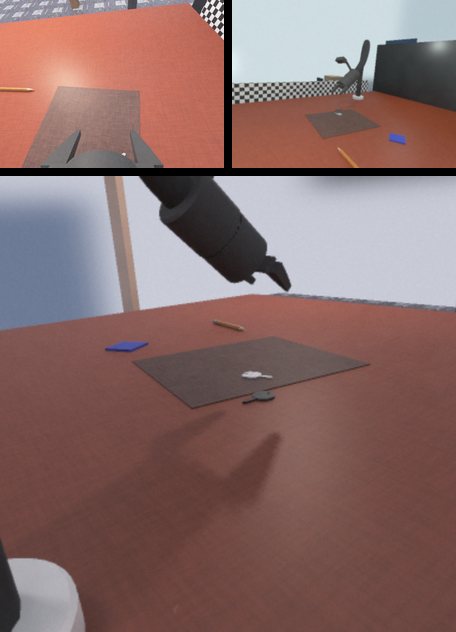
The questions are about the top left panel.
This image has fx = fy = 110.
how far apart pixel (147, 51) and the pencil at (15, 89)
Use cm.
Straight line: 45.8cm.

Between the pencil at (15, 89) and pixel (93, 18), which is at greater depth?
pixel (93, 18)

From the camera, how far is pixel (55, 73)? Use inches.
About 15.1in.

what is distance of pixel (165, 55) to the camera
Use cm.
The depth is 38.7cm.

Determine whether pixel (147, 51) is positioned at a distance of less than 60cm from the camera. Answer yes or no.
yes

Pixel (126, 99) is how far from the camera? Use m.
0.305m.

